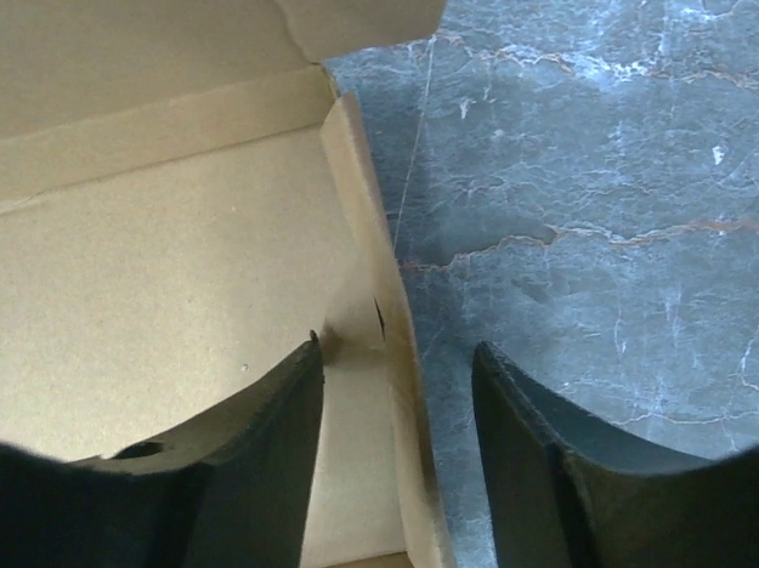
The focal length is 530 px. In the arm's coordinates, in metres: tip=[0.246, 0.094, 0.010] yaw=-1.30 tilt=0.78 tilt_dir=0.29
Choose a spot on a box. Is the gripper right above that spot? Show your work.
Box: pixel (137, 219)
Going straight down, the gripper lands at: (396, 351)
Gap right in the image ≈ -0.073 m
Gap up in the image ≈ 0.038 m
Image right, in the arm's axes = (cos(yaw), sin(yaw)) = (cos(-1.30), sin(-1.30)) = (0.267, -0.964)
Image up, in the arm's axes = (-sin(yaw), cos(yaw)) = (0.964, 0.267)
Move = gap right * image right + gap up * image up = -0.073 * (0.267, -0.964) + 0.038 * (0.964, 0.267) = (0.017, 0.081) m
Goal = tip + move = (0.246, 0.094) + (0.017, 0.081) = (0.263, 0.175) m
Length of the move = sqrt(0.017^2 + 0.081^2) = 0.083 m
Lined up (within 0.02 m)? 0.083 >= 0.02, so no
